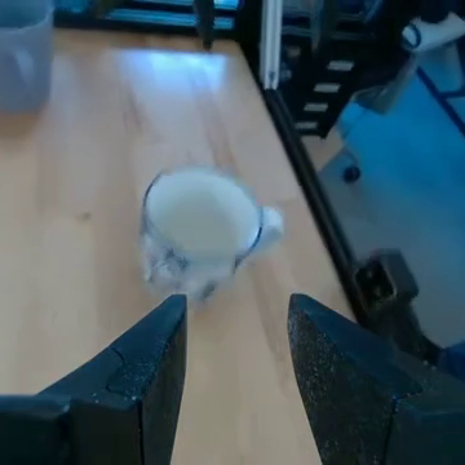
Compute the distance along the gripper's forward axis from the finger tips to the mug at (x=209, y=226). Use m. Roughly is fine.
about 0.19 metres
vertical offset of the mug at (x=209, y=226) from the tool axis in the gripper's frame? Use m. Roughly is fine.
0.04 metres down
